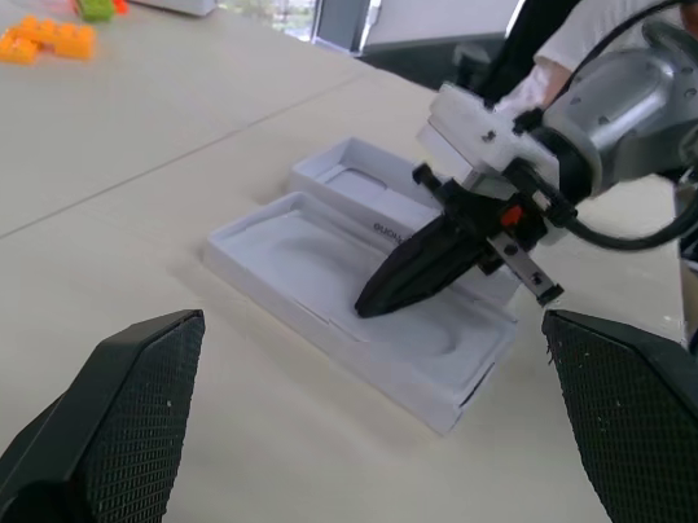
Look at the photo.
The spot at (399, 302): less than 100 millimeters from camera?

no

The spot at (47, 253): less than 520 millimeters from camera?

yes

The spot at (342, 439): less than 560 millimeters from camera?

yes

